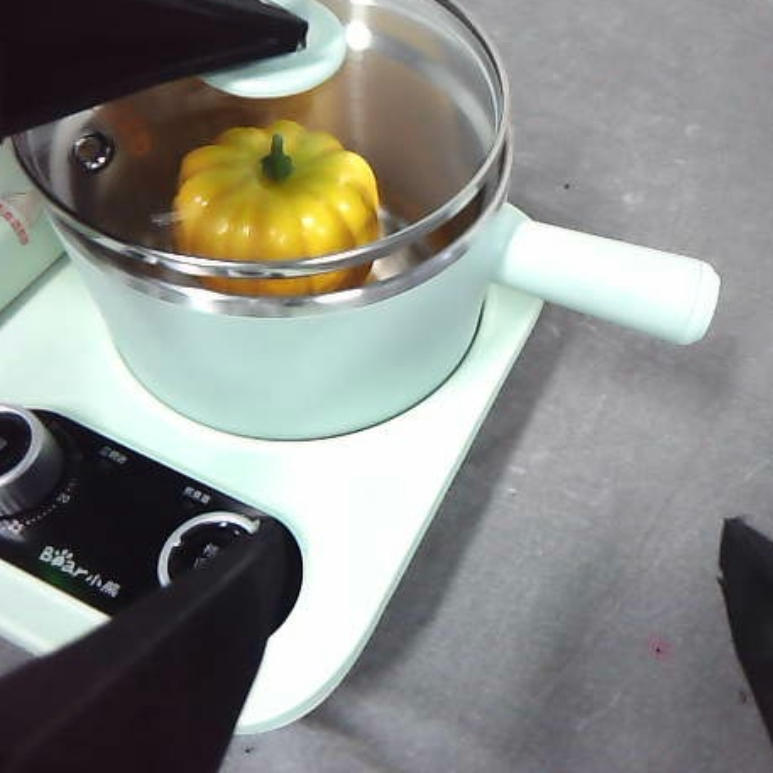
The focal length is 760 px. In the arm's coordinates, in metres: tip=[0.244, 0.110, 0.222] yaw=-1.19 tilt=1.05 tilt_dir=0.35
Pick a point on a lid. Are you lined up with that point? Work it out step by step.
Lid: pixel (110, 190)
Going straight down, the gripper lands: below the image
Error right in the image ≈ -0.132 m
Error up in the image ≈ 0.160 m
Image right, in the arm's axes = (cos(yaw), sin(yaw)) = (cos(-1.19), sin(-1.19)) = (0.372, -0.928)
Image up, in the arm's axes = (-sin(yaw), cos(yaw)) = (0.928, 0.372)
Move = error right × image right + error up × image up = -0.132 × (0.372, -0.928) + 0.160 × (0.928, 0.372) = (0.099, 0.182) m
Goal = tip + move = (0.244, 0.110) + (0.099, 0.182) = (0.343, 0.292) m
Length of the move = √(0.099² + 0.182²) = 0.207 m
Lined up (within 0.02 m)? 0.207 ≥ 0.02, so no
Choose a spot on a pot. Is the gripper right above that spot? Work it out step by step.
Pot: pixel (322, 366)
Going straight down, the gripper lands: below the image
Error right in the image ≈ -0.053 m
Error up in the image ≈ 0.102 m
Image right, in the arm's axes = (cos(yaw), sin(yaw)) = (cos(-1.19), sin(-1.19)) = (0.372, -0.928)
Image up, in the arm's axes = (-sin(yaw), cos(yaw)) = (0.928, 0.372)
Move = error right × image right + error up × image up = -0.053 × (0.372, -0.928) + 0.102 × (0.928, 0.372) = (0.075, 0.087) m
Goal = tip + move = (0.244, 0.110) + (0.075, 0.087) = (0.319, 0.197) m
Length of the move = √(0.075² + 0.087²) = 0.115 m
Lined up (within 0.02 m)? 0.115 ≥ 0.02, so no
